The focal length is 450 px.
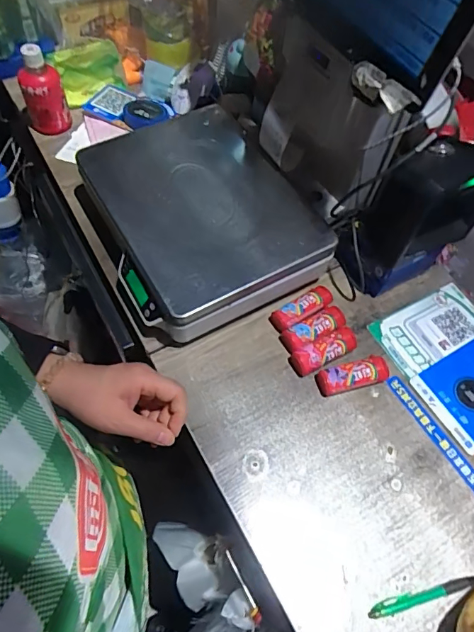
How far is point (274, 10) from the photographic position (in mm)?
706

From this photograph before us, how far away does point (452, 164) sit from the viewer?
0.553 meters

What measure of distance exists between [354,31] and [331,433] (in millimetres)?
472

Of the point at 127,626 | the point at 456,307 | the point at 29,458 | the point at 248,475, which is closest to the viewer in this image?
the point at 29,458

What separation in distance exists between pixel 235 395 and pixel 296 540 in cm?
18.9

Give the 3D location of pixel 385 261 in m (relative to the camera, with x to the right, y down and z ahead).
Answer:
(0.215, -0.079, 0.654)

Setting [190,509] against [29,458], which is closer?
[29,458]

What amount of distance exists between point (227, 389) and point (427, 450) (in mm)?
273

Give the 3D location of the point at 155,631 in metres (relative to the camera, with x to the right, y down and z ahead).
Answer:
(-0.200, 0.776, 1.107)

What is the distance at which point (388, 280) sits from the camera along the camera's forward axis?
0.700 meters

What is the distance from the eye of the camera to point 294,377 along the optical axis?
24.92 inches

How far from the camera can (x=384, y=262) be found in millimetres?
656

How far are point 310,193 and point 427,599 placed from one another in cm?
56.4

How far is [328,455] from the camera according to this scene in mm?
574

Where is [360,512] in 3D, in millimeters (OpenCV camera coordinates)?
(149, 238, 544)

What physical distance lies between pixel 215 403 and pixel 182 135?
427 mm

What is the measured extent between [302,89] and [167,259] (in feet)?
1.016

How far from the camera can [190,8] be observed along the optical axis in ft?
3.159

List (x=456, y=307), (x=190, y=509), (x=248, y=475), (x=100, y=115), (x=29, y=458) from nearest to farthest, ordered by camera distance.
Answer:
(x=29, y=458), (x=248, y=475), (x=456, y=307), (x=100, y=115), (x=190, y=509)

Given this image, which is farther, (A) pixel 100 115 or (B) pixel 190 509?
(B) pixel 190 509

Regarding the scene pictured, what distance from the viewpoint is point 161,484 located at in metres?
1.071

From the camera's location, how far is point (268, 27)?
74.6 cm

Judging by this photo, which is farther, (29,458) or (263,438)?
(263,438)
